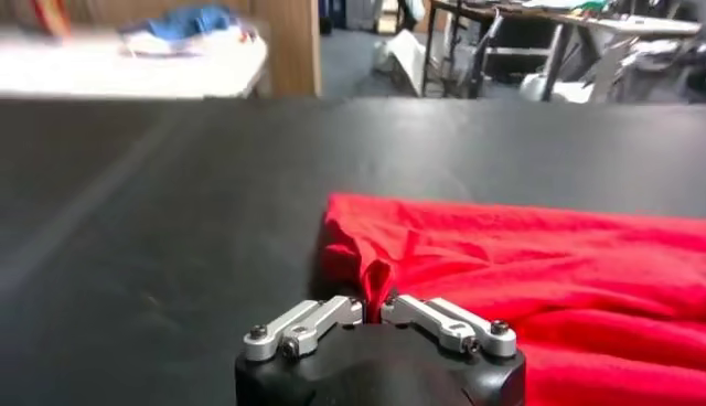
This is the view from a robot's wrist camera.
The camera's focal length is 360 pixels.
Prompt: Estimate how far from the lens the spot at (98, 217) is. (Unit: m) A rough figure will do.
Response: About 0.29 m.

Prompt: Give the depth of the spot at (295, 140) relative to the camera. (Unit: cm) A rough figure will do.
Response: About 42 cm.

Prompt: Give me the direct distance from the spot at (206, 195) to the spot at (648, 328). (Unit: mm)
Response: About 334 mm.

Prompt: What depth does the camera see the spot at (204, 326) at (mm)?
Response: About 206 mm.

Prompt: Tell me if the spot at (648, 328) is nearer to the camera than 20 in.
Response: Yes.

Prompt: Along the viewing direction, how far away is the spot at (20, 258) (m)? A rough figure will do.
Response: About 0.25 m.

